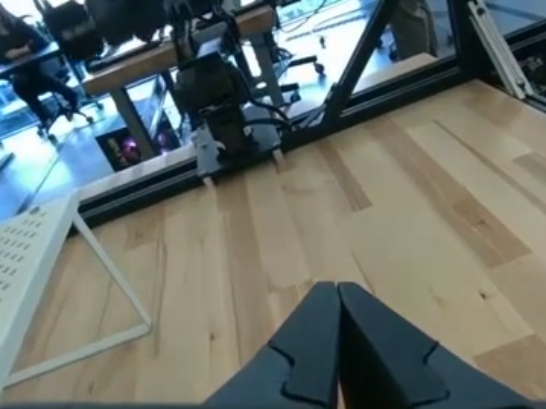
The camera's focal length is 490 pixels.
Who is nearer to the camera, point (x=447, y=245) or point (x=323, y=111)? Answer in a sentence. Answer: Weighing point (x=447, y=245) against point (x=323, y=111) for camera distance, the nearer is point (x=447, y=245).
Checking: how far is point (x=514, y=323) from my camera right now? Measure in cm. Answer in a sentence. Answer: From the lens, point (x=514, y=323) is about 34.9 cm away.
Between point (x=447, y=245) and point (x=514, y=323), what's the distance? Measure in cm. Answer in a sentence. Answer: The distance separating point (x=447, y=245) and point (x=514, y=323) is roughly 10.8 cm.
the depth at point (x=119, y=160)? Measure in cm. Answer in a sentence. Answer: Point (x=119, y=160) is at a depth of 266.7 cm.
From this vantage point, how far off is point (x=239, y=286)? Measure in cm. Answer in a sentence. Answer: Point (x=239, y=286) is at a depth of 50.5 cm.
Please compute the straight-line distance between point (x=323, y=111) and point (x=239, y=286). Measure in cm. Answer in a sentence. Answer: Measured in 3D, the distance from point (x=323, y=111) to point (x=239, y=286) is 34.9 cm.
